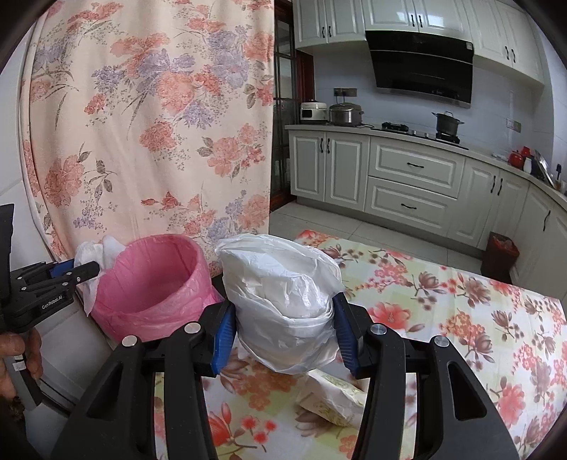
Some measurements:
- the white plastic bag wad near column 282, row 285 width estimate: 50 mm
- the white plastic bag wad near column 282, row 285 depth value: 88 mm
